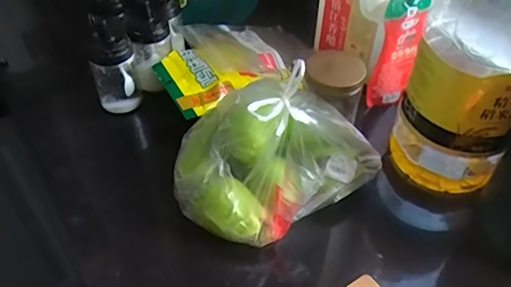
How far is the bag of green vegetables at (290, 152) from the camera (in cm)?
58.6
